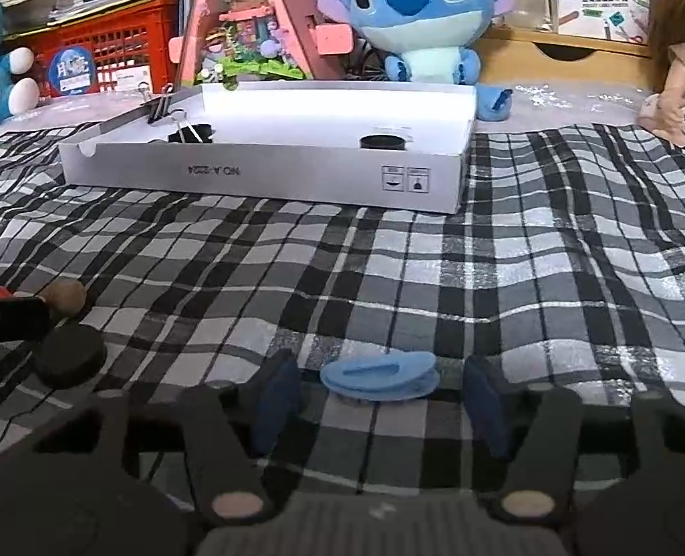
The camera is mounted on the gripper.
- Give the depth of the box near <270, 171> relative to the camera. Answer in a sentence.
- That's 29.0 centimeters.
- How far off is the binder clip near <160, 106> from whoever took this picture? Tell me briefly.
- 44.2 centimeters from the camera.
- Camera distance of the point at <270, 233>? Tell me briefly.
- Depth: 26.2 centimeters.
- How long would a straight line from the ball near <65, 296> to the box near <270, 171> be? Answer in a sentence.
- I'd say 14.1 centimeters.
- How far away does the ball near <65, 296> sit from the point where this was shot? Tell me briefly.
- About 20.4 centimeters.
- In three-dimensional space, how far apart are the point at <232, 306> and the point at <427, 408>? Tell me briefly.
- approx 9.4 centimeters
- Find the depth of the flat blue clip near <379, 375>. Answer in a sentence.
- I'd say 16.5 centimeters.
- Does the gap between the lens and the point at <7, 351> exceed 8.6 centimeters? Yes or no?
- yes
